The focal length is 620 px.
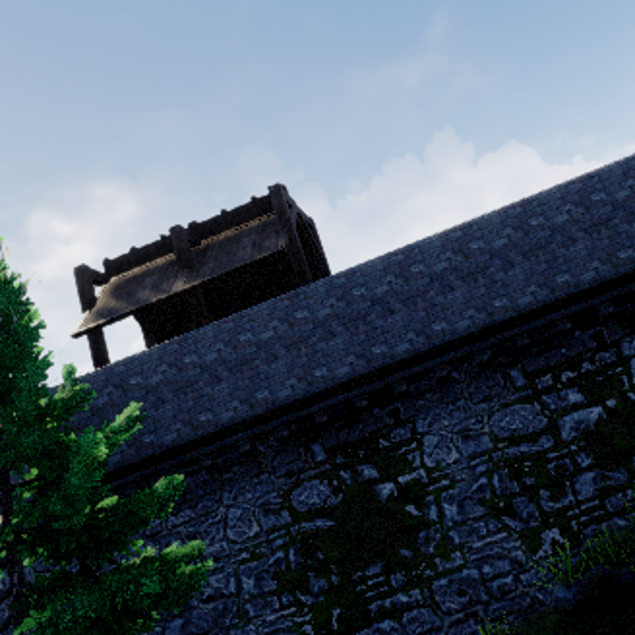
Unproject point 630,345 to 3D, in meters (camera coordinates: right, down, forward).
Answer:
(7.08, 0.64, 13.15)

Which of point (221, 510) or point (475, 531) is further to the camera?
point (221, 510)

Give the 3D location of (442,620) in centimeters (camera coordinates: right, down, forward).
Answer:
(278, 654, 1345)

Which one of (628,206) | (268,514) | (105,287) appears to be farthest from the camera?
(105,287)

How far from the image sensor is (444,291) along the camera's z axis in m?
14.2

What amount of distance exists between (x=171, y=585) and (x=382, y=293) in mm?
8515

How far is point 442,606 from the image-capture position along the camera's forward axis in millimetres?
13500

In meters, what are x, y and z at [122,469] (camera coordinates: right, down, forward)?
(-4.52, 3.61, 15.89)

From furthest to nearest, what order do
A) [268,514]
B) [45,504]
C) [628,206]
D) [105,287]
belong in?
[105,287], [268,514], [628,206], [45,504]

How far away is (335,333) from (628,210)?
7358mm

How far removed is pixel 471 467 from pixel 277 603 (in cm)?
538

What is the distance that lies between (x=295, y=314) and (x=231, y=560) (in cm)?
591

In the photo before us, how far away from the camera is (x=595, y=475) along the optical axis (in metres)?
12.9

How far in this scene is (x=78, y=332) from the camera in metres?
17.0

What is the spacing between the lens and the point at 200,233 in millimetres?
18998

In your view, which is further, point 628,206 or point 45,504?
point 628,206

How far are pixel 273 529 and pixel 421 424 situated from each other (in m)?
4.22

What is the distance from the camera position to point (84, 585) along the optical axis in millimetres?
8101

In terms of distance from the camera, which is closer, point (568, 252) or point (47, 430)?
point (47, 430)

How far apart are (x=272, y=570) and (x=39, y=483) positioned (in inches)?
284

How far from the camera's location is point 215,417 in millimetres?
15406

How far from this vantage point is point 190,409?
1564 cm

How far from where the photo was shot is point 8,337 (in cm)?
879
